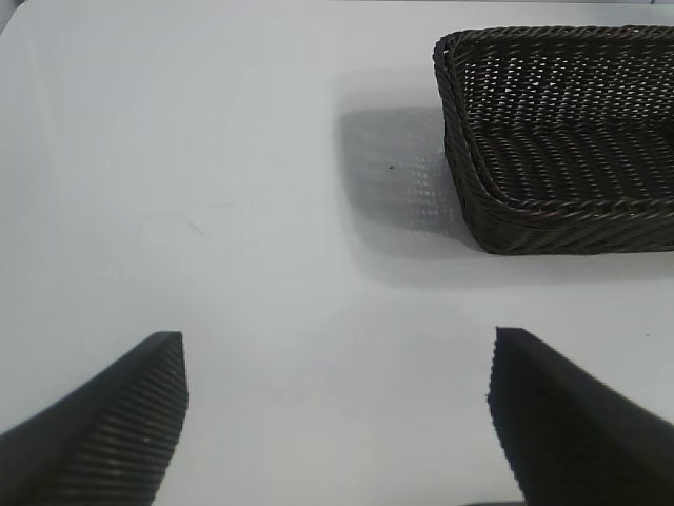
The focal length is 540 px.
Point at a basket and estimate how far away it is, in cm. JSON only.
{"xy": [560, 111], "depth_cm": 50.2}
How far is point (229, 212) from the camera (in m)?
0.452
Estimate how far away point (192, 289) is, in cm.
40.5
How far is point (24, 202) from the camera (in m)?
0.446
